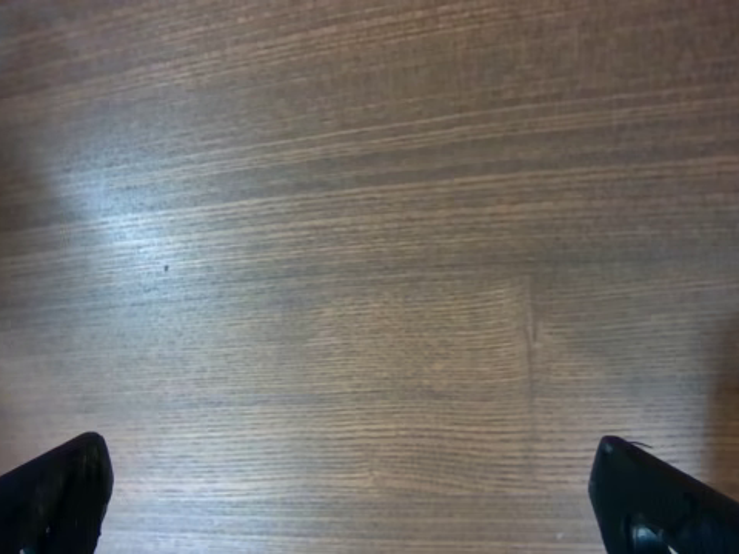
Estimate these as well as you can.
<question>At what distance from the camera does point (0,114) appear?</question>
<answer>Roughly 240 millimetres</answer>
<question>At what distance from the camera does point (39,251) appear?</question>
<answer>Roughly 249 millimetres</answer>
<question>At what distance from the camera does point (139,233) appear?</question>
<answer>Roughly 240 millimetres</answer>
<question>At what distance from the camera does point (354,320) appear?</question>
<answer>Roughly 232 millimetres</answer>
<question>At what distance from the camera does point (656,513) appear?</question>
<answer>Roughly 77 millimetres</answer>
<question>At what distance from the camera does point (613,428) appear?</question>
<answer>Roughly 224 millimetres</answer>
